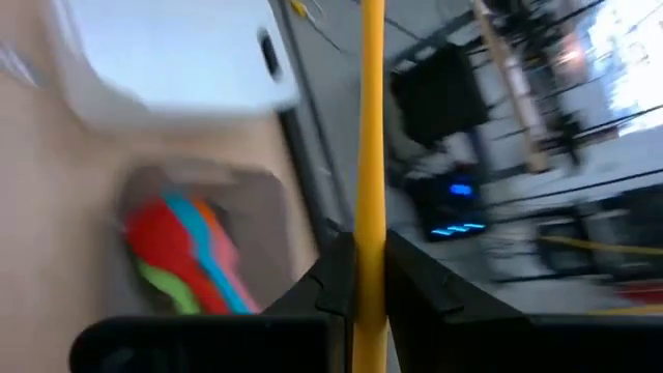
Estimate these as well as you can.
1. What depth does the camera see the point at <572, 190> at (meters)? A rough figure will do.
2.6m
2. Range to the point at <473, 36> (meters)? A rough figure will do.
2.7m
3. Is the point at <278, 164> nearer to the camera than the point at <545, 302>, or the other way round?
the point at <278, 164>
4. what is distance between the point at <572, 190> and the point at <538, 255>
(in meters) A rough figure will do.
0.6m
5. Estimate the camera's range to the point at <538, 255>. (in meters) A rough figure will do.
2.7m
6. Roughly how far is the point at <278, 164> from the point at <473, 36> in the actual scene (meters)? A rough figure will do.
2.8m
7. Please tell me the depth of the point at <407, 152> as seen from the camera. (in meters) A rough figure will do.
2.6m
